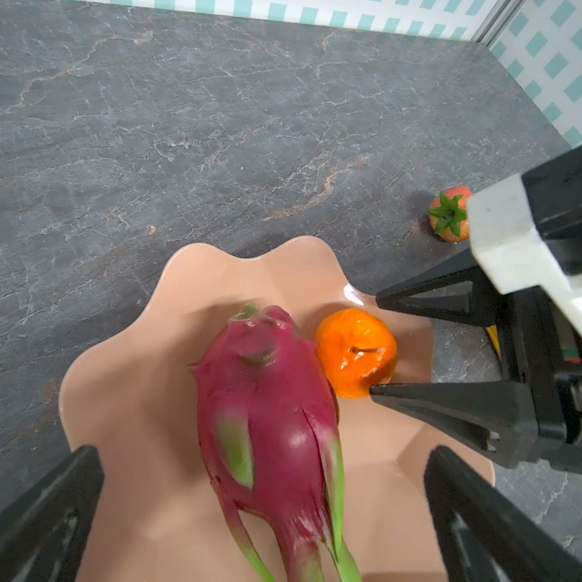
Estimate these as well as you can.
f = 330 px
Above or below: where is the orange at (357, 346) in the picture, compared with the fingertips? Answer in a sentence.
In the picture, the orange at (357, 346) is above the fingertips.
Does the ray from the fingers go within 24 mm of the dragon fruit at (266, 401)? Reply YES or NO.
NO
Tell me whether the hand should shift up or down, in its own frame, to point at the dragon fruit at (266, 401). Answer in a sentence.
To aim directly at the dragon fruit at (266, 401), the end effector must shift, in its own frame, down.
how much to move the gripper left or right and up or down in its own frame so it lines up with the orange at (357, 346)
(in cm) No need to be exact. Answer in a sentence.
Aligning the claw with the orange at (357, 346) in gripper coordinates takes 7 cm to the right and 5 cm down.
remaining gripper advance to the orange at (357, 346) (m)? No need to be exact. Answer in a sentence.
The remaining forward travel before the fingers are even with the orange at (357, 346) is 0.12 m.
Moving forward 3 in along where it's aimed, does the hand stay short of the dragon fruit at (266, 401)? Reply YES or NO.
NO
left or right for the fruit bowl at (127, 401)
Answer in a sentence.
To bring the tool in line with the fruit bowl at (127, 401), nudge it left.
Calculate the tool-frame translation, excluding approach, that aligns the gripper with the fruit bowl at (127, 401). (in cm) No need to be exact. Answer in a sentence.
To line the gripper up with the fruit bowl at (127, 401) in its own frame, it should move 8 cm to the left and 6 cm down.
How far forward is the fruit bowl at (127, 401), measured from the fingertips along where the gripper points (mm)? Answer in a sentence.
Ignoring sideways offset, the fruit bowl at (127, 401) is ahead of the fingertips along the approach axis by 83 mm.
